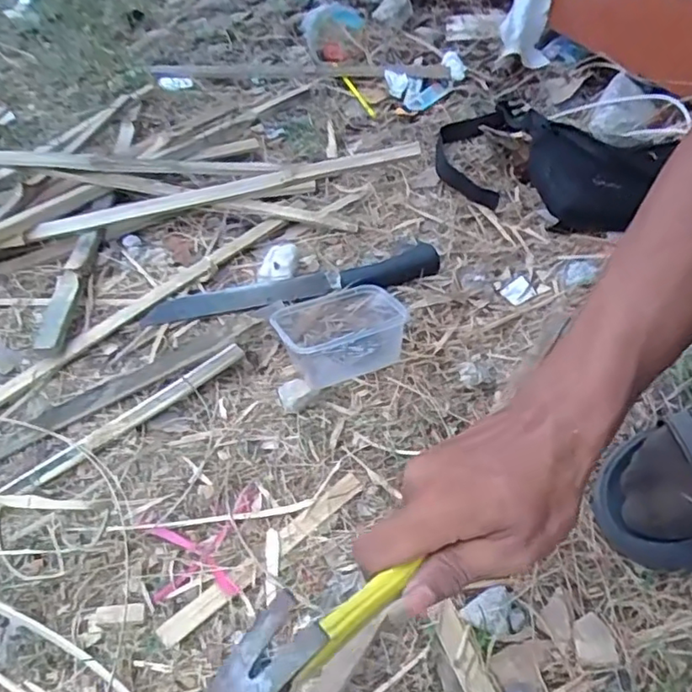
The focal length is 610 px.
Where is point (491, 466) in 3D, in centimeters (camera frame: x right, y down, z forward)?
(7.0, 5.8, 29.4)

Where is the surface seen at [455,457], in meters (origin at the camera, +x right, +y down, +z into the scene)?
(0.054, 0.055, 0.304)

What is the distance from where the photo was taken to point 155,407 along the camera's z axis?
0.52 m

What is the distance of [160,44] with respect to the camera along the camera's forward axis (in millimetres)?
1040

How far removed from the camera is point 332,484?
465mm

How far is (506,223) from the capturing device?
67.2 centimetres

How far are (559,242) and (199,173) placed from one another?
0.42m

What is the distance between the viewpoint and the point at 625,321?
313mm

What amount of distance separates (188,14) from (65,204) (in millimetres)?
655

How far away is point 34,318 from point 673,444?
0.59m

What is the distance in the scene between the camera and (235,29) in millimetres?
1060

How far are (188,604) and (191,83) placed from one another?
31.27 inches

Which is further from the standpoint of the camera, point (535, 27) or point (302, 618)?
point (535, 27)

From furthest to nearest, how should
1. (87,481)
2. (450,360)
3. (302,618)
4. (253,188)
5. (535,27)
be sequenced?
(535,27), (253,188), (450,360), (87,481), (302,618)

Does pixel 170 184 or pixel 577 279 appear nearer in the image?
pixel 577 279

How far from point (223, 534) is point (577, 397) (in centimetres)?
26.9

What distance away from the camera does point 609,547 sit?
41.8cm

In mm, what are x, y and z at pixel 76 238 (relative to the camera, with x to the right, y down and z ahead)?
(-302, -120, 685)

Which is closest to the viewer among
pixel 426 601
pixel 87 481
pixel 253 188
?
pixel 426 601

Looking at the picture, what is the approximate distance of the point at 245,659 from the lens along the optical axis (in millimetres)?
210

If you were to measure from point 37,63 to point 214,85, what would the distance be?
372mm

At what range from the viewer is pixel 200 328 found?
0.59m

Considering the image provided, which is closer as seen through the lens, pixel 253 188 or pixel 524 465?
pixel 524 465
